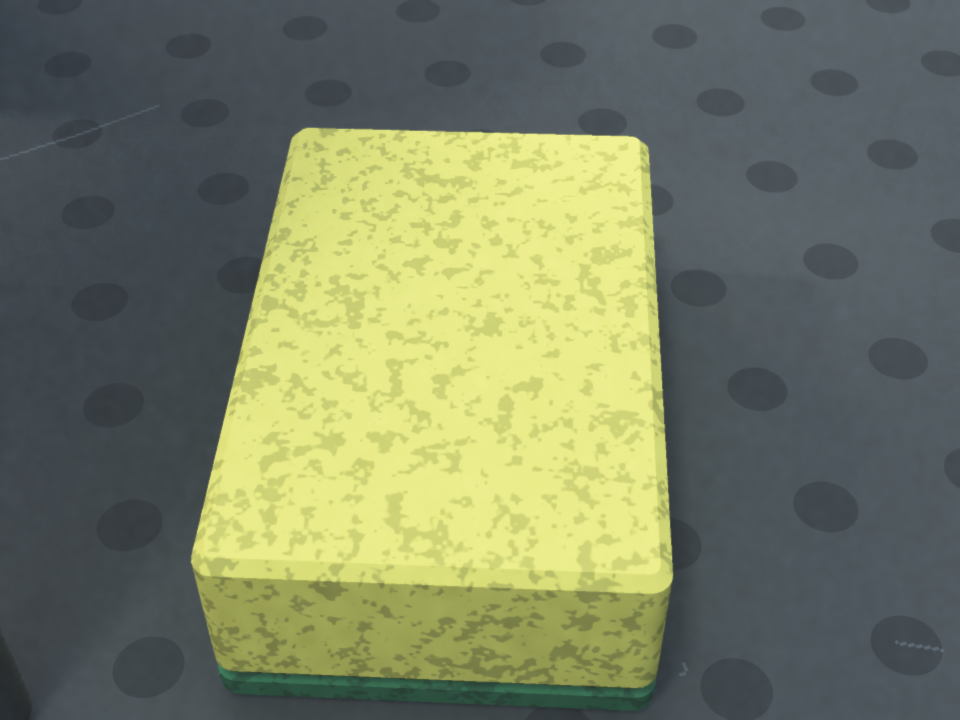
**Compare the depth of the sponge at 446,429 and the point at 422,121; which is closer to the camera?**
the sponge at 446,429

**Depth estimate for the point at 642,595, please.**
20.4 centimetres

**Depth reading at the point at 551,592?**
20.4 centimetres

